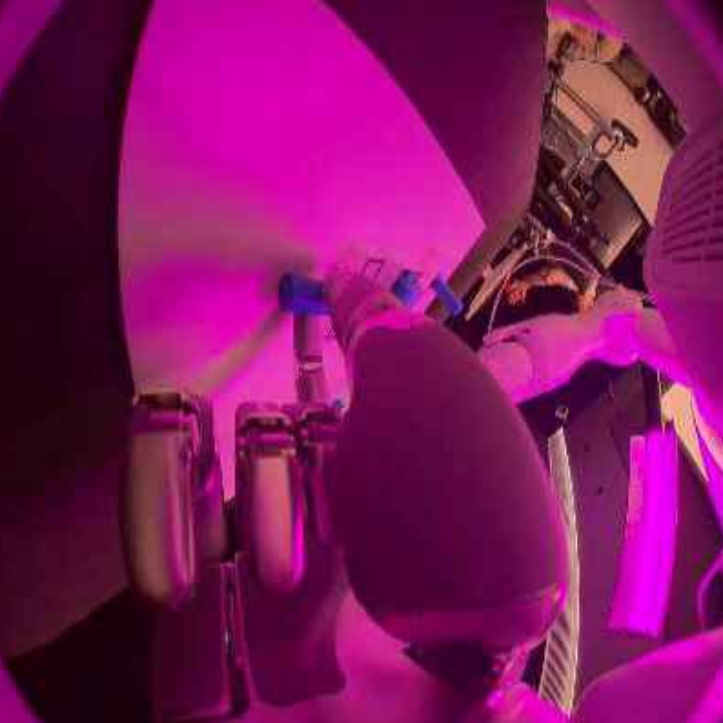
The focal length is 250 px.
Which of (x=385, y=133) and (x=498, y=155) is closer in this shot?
(x=385, y=133)

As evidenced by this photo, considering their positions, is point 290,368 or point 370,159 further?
point 290,368

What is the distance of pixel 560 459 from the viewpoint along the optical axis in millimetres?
2149

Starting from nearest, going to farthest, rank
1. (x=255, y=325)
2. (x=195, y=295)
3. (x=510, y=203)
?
(x=195, y=295)
(x=255, y=325)
(x=510, y=203)

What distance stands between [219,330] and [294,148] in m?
0.071

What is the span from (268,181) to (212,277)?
36mm

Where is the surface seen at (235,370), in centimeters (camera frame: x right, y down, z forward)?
(-7.3, 0.4, 13.2)

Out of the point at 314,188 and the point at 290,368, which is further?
the point at 290,368

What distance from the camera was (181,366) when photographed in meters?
0.096

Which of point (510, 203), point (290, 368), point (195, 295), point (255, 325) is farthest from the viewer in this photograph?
point (510, 203)

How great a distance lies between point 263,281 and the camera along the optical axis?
106 millimetres

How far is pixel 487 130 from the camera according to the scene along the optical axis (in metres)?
0.144

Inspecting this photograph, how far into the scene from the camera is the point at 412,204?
0.152m

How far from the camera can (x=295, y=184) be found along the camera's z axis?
0.085 meters

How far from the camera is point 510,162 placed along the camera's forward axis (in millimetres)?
221

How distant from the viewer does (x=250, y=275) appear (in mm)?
98

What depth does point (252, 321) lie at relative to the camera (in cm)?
11.7

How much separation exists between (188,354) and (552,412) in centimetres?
346.9

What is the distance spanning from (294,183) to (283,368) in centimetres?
11.2

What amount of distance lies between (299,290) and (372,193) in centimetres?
5.7

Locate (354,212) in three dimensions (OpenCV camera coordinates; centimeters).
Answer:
(-0.4, -6.3, 11.9)

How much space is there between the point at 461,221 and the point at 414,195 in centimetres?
12.1

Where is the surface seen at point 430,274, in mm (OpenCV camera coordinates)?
(83, -84, 280)
